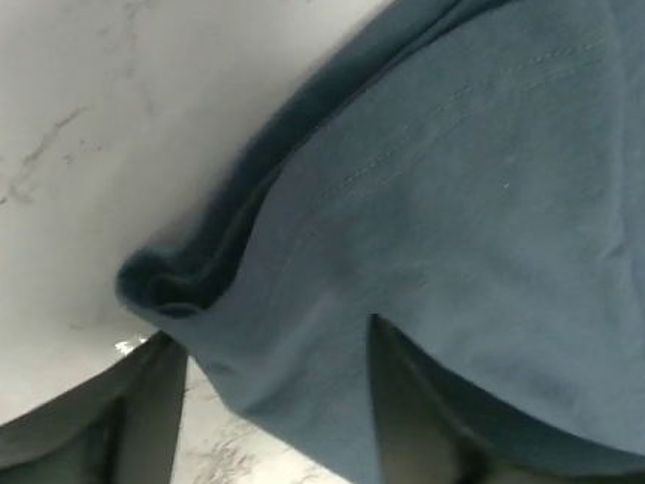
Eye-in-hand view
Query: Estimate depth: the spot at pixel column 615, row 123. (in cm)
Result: 16.3
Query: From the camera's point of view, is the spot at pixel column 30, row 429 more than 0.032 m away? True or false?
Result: True
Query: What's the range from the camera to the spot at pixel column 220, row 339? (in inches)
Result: 5.5
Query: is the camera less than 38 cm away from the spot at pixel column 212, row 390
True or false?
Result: True
